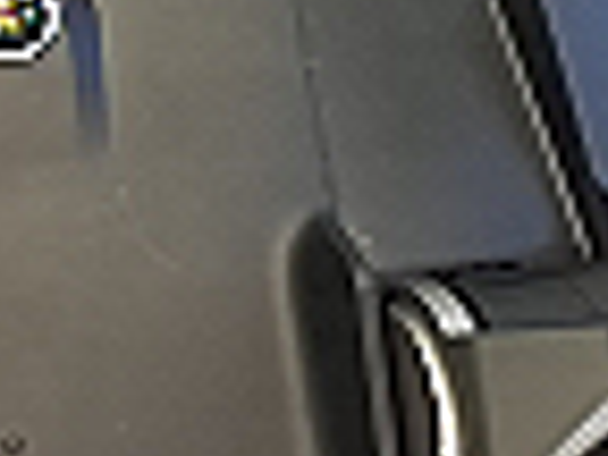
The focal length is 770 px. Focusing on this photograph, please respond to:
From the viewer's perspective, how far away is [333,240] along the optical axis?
16.86 inches

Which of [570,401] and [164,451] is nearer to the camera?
[570,401]

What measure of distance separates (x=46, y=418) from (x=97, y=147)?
0.147 meters

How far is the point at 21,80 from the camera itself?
439 mm

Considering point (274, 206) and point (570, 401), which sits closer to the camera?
point (570, 401)

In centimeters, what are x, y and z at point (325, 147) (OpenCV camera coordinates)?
(1.5, -5.4, 50.8)

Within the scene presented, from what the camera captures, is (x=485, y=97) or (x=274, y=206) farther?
(x=485, y=97)

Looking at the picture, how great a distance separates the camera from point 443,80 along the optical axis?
55.5 cm

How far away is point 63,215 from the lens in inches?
16.94

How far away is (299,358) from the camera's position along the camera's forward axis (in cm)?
42.8

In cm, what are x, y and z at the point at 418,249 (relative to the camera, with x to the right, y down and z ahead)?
(7.5, 1.3, 50.1)

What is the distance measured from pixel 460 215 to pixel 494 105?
0.319 feet

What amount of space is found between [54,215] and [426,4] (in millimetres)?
322

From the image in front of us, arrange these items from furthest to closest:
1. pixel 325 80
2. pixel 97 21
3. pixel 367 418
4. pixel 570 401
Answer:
pixel 325 80, pixel 97 21, pixel 367 418, pixel 570 401

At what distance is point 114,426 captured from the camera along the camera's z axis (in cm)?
41.0

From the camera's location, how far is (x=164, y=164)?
446mm

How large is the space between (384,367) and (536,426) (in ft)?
0.309

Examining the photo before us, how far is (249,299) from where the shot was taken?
435 millimetres

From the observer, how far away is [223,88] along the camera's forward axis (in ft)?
1.523

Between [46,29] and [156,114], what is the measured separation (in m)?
0.077

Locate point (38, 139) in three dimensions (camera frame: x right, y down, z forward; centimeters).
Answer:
(-14.8, -5.0, 43.5)

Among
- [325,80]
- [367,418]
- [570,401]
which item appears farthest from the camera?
[325,80]

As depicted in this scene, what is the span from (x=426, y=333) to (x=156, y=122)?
0.658ft
